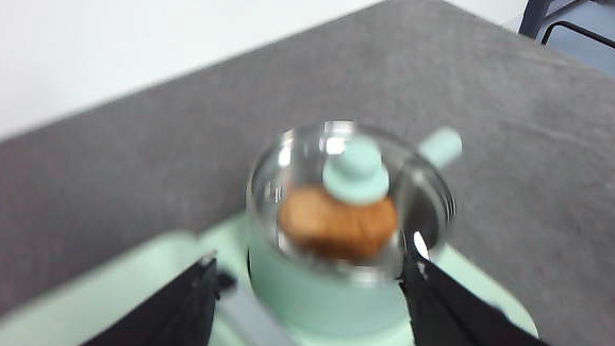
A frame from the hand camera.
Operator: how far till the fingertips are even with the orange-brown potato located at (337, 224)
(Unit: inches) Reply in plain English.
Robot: Looks like 8.3 inches.
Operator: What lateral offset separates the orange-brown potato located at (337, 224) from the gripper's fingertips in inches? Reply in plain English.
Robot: About 0.7 inches right, I think.
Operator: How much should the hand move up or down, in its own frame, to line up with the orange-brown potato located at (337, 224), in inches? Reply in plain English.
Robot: Shift 4.1 inches down.
